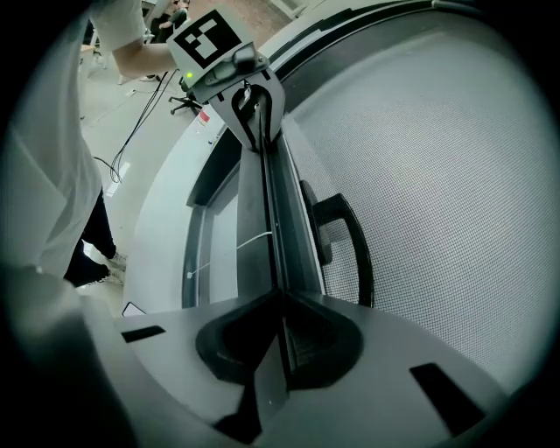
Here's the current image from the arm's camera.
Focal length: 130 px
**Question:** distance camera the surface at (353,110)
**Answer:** 191 mm

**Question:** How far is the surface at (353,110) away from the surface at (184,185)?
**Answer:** 890 mm

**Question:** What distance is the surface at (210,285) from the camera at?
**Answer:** 501 mm

